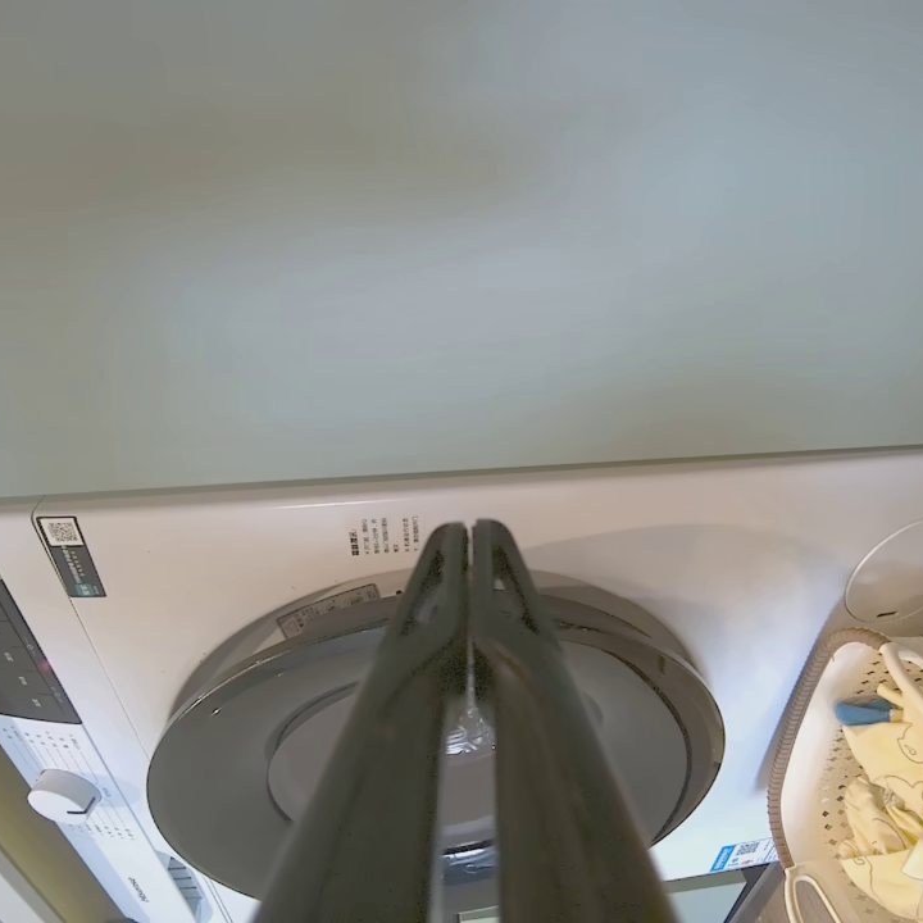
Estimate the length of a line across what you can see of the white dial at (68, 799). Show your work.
True size ≈ 5.1 cm
Endpoints: (35, 782), (90, 810)
Apparent size = √((90 − 35)² + (810 − 782)²) = 62 px
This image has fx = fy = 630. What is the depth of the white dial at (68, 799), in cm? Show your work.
Depth = focal length × true size / apparent size = 630 × 5.1 / 62 = 51.8 cm
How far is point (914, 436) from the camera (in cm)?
41.5
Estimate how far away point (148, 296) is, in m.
0.31
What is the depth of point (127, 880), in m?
0.61
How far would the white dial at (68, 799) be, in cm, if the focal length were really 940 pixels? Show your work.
Depth = focal length × true size / apparent size = 940 × 5.1 / 62 = 77.3 cm
